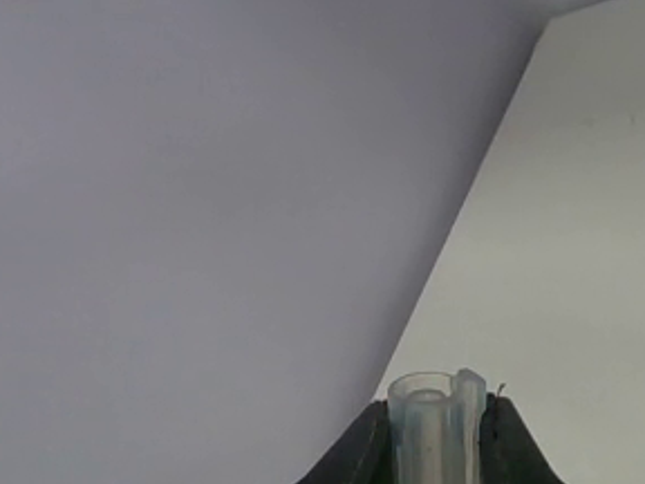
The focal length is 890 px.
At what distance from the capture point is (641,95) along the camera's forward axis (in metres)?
0.652

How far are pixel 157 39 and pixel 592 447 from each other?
17.62 inches

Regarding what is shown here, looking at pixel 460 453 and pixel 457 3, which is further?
pixel 457 3

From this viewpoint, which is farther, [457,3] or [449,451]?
[457,3]

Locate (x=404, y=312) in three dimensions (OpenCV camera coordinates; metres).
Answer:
(0.075, 0.064, 0.801)

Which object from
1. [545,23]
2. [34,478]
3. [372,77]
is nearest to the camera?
[34,478]

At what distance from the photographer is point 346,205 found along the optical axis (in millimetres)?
780

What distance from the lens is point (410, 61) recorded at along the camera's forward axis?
2.657 feet

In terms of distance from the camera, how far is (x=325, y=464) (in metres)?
0.113

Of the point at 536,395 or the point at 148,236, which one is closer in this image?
the point at 536,395

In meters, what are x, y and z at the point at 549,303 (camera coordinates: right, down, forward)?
(0.163, 0.044, 0.617)

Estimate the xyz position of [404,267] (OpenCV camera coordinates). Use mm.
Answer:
(75, 24, 802)

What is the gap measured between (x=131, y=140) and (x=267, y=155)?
0.356ft

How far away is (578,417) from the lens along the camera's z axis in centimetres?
53.1

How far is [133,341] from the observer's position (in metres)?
0.703

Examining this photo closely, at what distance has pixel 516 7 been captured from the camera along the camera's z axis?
2.810 ft

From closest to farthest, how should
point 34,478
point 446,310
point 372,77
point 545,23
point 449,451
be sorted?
point 449,451
point 34,478
point 446,310
point 372,77
point 545,23

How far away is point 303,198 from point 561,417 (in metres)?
0.313

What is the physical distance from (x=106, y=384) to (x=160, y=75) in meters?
0.239

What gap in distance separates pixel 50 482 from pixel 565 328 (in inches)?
15.41

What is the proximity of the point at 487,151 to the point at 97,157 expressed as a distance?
35.2 centimetres

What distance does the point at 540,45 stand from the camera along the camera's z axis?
32.75 inches

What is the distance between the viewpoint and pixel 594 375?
1.768 ft
